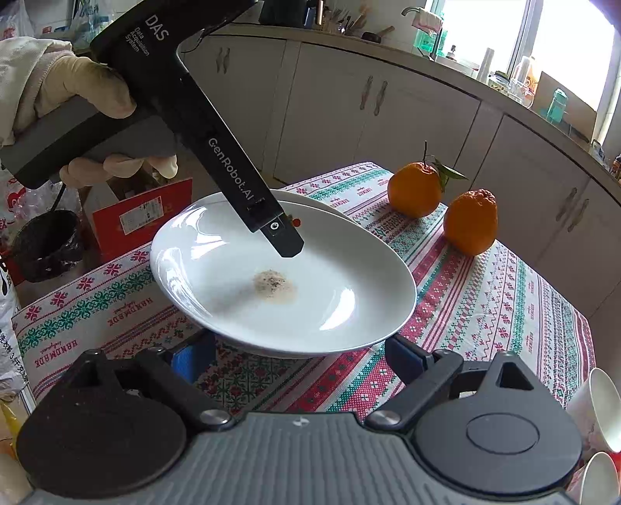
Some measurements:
Input: Could you check if the plate at (283, 280) is closer to the camera than 400 mm?
A: Yes
B: No
Output: A
Input: I want to know how far pixel (232, 82) is from the camera.
A: 3977 mm
B: 2219 mm
C: 1238 mm
Output: C
Input: How far is pixel (158, 156) from the plate at (283, 280)?
A: 112 mm
B: 224 mm
Output: A
Input: Which is further into the scene, pixel (420, 39) or pixel (158, 156)?
A: pixel (158, 156)
B: pixel (420, 39)
Output: B
Input: Which is closer to the camera if you compare pixel (416, 275) and pixel (273, 338)?
A: pixel (273, 338)
B: pixel (416, 275)
Output: A
Input: Is pixel (435, 37) nearer than 500 mm to the camera or not?
A: No
B: Yes
Output: A
